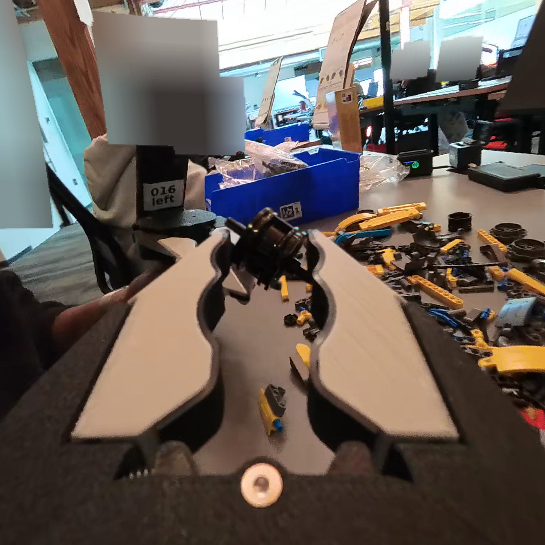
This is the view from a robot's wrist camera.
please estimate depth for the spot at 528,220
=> 48.0 cm.
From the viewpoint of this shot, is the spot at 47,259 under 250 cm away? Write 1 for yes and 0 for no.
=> 0
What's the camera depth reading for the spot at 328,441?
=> 7.7 cm.
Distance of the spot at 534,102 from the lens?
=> 43.6 cm.
